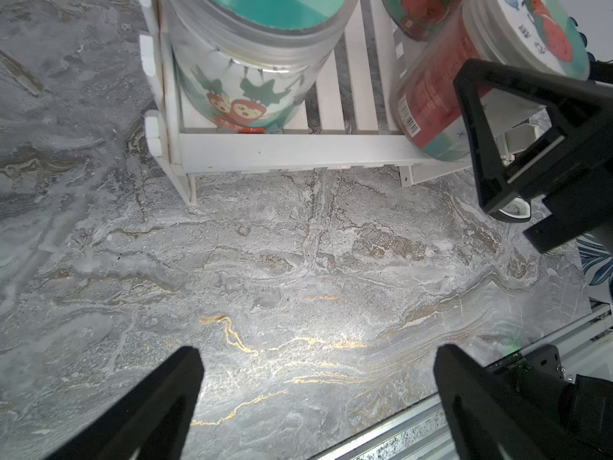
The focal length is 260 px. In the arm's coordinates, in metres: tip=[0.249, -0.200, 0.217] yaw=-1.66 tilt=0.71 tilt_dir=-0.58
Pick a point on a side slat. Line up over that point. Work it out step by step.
Side slat: at (366, 122)
Where the gripper would land: (250, 292)
Error right in the picture: about 0.071 m
Error up in the picture: about 0.136 m
Picture right, in the arm's axes = (cos(yaw), sin(yaw)) = (cos(-1.66), sin(-1.66)) = (-0.089, -0.996)
Picture up, in the arm's axes = (-sin(yaw), cos(yaw)) = (0.996, -0.089)
Move = error right * picture right + error up * picture up = 0.071 * (-0.089, -0.996) + 0.136 * (0.996, -0.089) = (0.129, -0.083) m
New position = tip + move = (0.249, -0.200) + (0.129, -0.083) = (0.378, -0.283) m
Length of the move = sqrt(0.129^2 + (-0.083)^2) = 0.153 m
Lined up already (within 0.02 m)? 0.153 >= 0.02, so no
